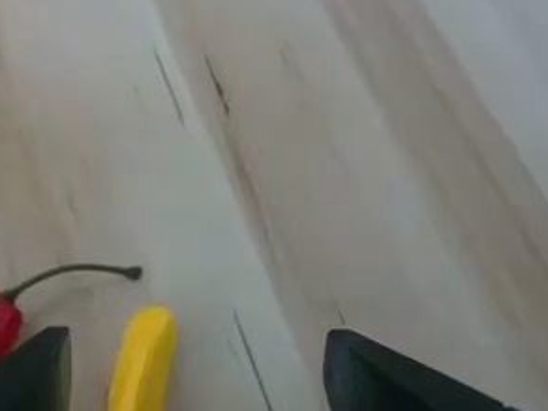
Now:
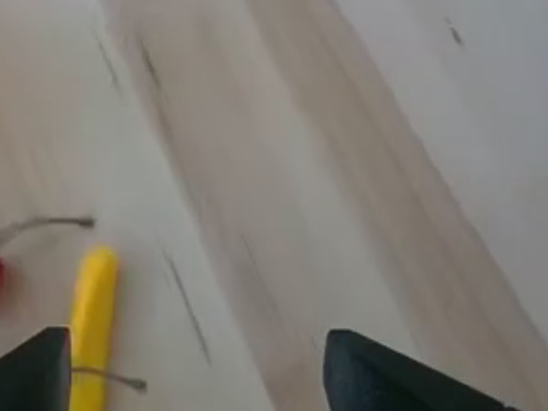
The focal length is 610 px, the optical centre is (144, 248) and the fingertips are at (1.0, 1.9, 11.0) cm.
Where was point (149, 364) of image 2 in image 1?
out of view
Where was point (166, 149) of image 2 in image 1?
[238, 190]
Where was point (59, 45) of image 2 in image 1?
[106, 57]
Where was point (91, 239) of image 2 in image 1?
[138, 294]
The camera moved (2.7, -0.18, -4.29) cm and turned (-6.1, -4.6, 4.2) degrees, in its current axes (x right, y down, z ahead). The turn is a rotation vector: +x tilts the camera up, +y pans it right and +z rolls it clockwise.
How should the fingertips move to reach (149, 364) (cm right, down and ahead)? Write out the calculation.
In image 1: out of view, so can't triangulate
Depth by eye ≈ 17.9 cm
Right of the camera = (x - centre x) × depth / focal length = (149 - 144) × 17.9 / 610 = 0.1 cm
Down from the camera = (y - centre y) × depth / focal length = (364 - 248) × 17.9 / 610 = 3.4 cm
From the fingertips = (right, down, depth) - fingertips = (0.1, 3.4, 17.9) - (1.0, 1.9, 11.0) = (-0.9, 1.5, 6.9) cm
Between the fingers? no
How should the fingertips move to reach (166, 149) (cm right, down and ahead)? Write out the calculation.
In image 1: (238, 190)
Lens distortion: small
Without the rotation = (238, 190) rotated by (6.1, 4.6, -4.2) degrees = (284, 113)
Parallax in x = 284 - 166 = 118 px
Pixels from centre = 284 - 144 = 140 px
Depth = (focal length × move right - pixels from centre × move ahead) / parallax = (610 × 2.7 - 140 × (-4.29)) / 118 = (1647 - (-600.6)) / 118 = 2247.6 / 118 = 19.0 cm
Right of the camera = (x - centre x) × depth / focal length = (166 - 144) × 19.0 / 610 = 0.7 cm
Down from the camera = (y - centre y) × depth / focal length = (149 - 248) × 19.0 / 610 = -3.1 cm
From the fingertips = (right, down, depth) - fingertips = (0.7, -3.1, 19.0) - (1.0, 1.9, 11.0) = (-0.3, -5.0, 8.0) cm
Between the fingers? no
